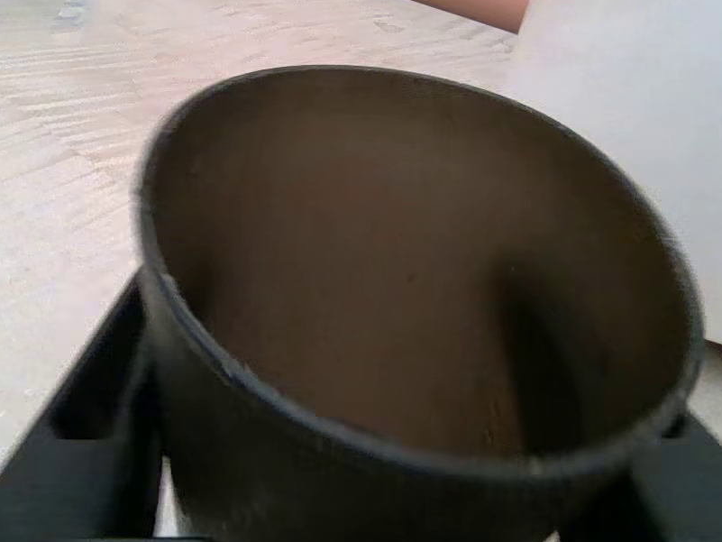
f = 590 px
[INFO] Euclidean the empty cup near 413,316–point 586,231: 4.2 cm.
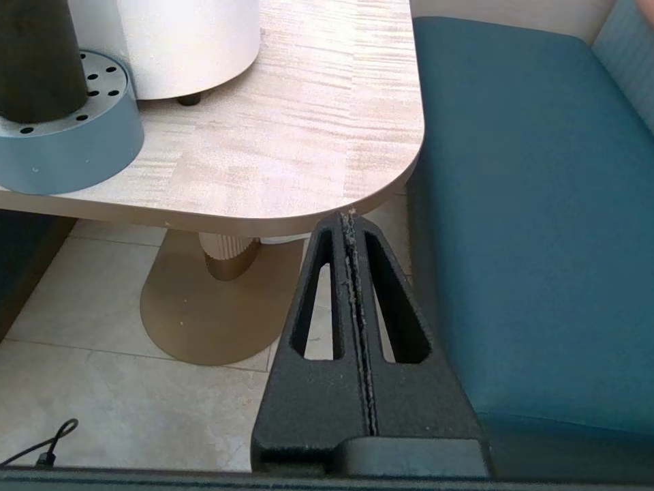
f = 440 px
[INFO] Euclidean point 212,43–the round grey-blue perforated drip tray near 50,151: 16.4 cm.
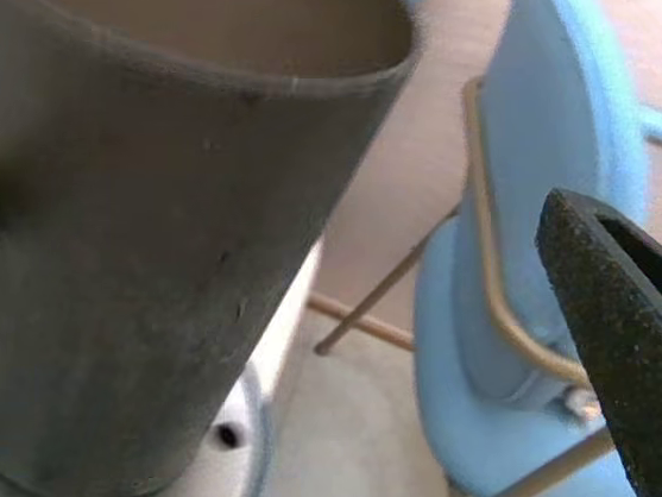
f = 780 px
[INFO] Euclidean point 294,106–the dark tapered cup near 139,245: 3.5 cm.
